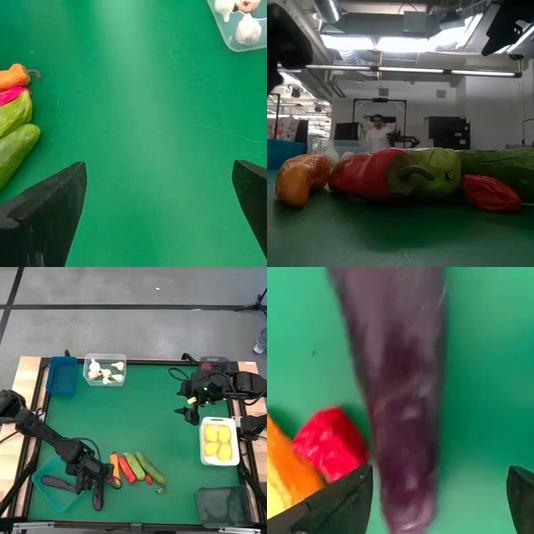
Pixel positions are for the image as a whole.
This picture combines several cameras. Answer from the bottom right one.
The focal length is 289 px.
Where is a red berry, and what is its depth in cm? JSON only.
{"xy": [333, 441], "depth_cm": 12.3}
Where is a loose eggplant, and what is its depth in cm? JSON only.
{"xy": [395, 415], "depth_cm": 10.6}
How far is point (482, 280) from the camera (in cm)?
12.3
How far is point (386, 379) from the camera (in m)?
0.104
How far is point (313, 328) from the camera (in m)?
0.141
